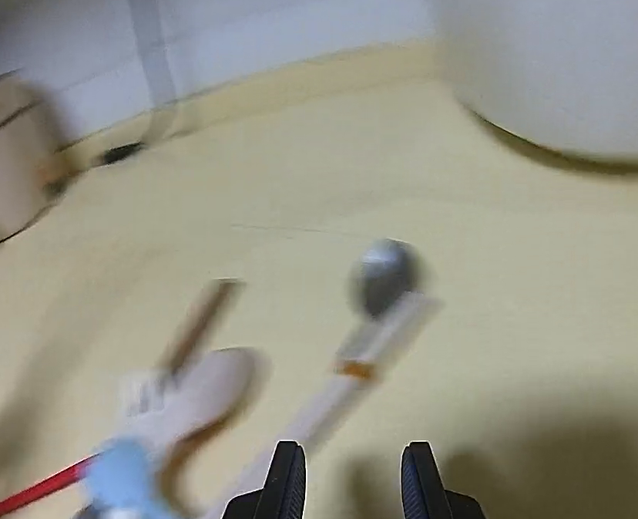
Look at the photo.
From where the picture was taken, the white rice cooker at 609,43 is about 19 centimetres away.
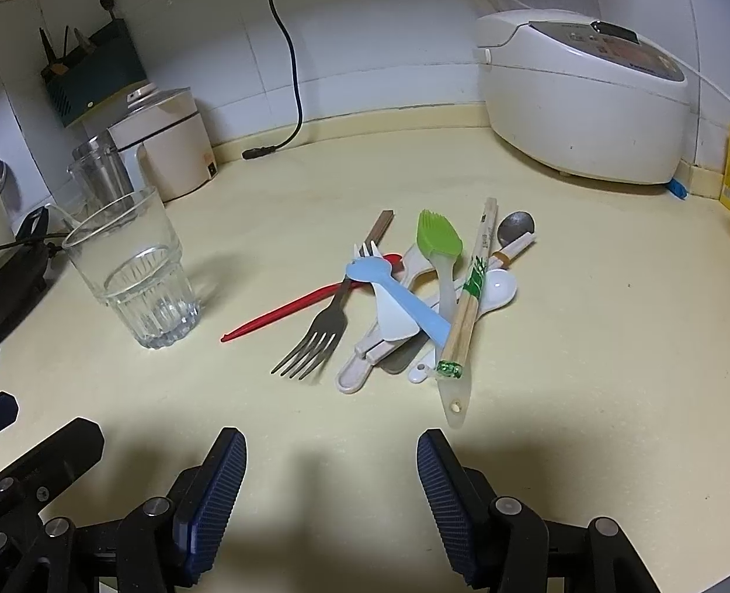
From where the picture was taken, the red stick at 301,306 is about 25 centimetres away.
